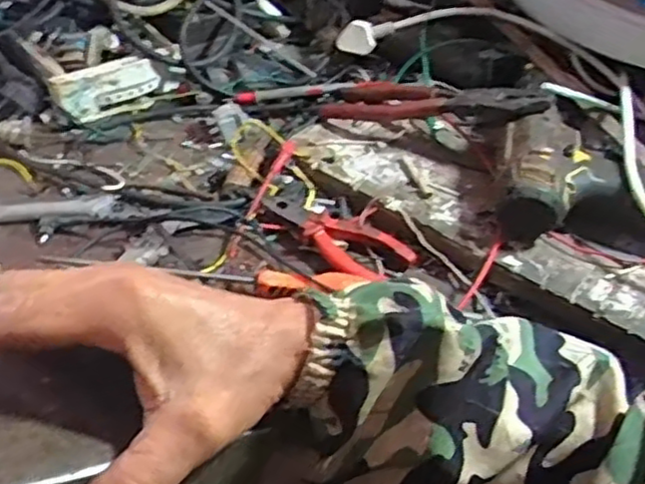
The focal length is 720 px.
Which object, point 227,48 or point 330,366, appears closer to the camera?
point 330,366

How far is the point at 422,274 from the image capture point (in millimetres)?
564

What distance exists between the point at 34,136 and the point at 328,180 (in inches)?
10.43

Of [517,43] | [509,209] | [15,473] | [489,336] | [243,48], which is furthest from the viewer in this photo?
[243,48]

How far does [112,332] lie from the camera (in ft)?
0.923

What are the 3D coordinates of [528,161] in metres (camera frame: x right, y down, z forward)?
(0.154, -0.060, 0.537)

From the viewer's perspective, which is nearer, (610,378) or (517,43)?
(610,378)

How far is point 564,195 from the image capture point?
529 mm

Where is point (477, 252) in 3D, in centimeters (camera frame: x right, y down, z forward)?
(11.8, 0.8, 54.6)

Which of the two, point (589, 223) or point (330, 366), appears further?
point (589, 223)

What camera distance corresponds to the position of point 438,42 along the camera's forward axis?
28.33 inches

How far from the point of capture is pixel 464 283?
0.546m

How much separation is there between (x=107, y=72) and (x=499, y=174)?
0.371 metres

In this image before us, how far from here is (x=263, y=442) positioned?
0.346m

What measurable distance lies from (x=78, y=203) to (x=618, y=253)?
0.418 m

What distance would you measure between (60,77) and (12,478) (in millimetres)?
469

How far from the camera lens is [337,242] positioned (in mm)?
575

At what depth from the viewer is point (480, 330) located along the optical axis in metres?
0.368

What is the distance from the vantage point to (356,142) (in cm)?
64.6

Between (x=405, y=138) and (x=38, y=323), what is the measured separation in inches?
17.54

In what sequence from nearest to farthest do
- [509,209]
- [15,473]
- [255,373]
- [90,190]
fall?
[15,473], [255,373], [509,209], [90,190]

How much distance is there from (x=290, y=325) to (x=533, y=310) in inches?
10.24

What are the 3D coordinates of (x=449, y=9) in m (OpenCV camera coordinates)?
(0.123, -0.226, 0.698)
